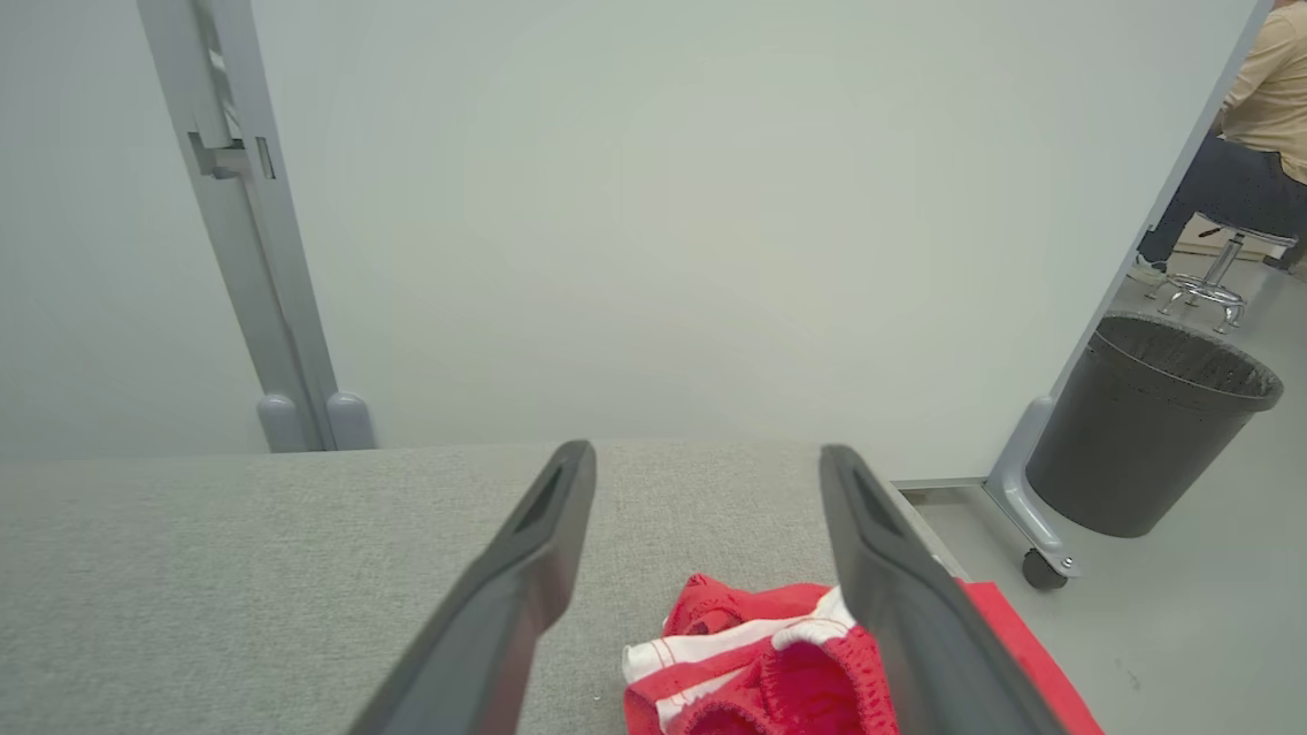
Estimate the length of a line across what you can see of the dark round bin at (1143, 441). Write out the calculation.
True span ≈ 39.7 cm
Edges: (1094, 531), (1203, 335)
Apparent span = √((1203 - 1094)² + (531 - 335)²) = 224 px
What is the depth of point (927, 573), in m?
0.077
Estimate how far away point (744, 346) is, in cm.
70.0
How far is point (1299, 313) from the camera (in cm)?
228.3
